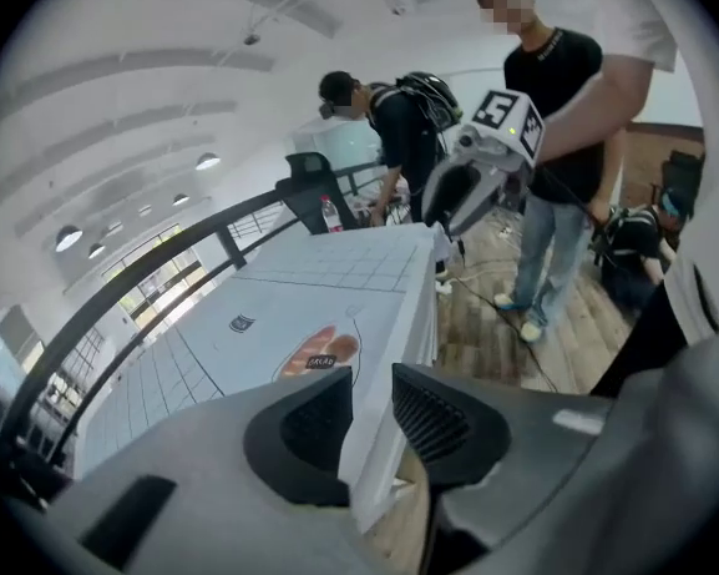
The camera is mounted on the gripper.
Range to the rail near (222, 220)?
The rail near (222, 220) sits about 756 millimetres away.

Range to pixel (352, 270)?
Pixel (352, 270) sits about 481 millimetres away.

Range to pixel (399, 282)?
Pixel (399, 282) sits about 380 millimetres away.

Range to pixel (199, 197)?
Pixel (199, 197) sits about 4268 millimetres away.

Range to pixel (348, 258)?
Pixel (348, 258) sits about 543 millimetres away.

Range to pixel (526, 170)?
Pixel (526, 170) sits about 153 millimetres away.

